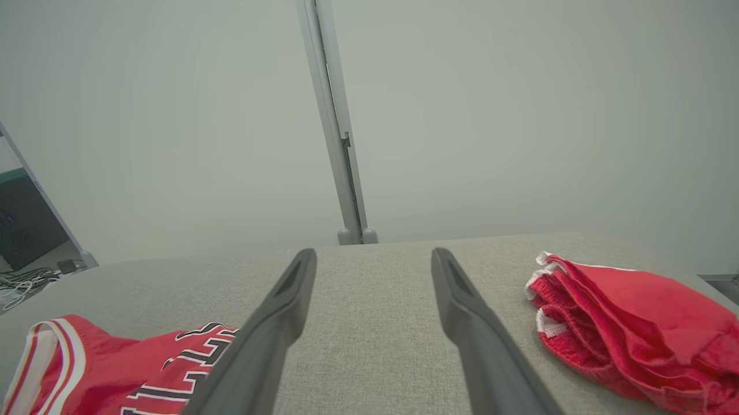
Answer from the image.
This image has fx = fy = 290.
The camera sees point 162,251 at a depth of 955 mm.
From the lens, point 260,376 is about 62 mm away.
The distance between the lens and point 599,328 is 203 mm.
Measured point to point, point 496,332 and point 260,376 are 57 mm apart.
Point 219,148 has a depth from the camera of 760 mm.
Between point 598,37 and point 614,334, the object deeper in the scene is point 598,37.
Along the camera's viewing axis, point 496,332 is 71 mm out.
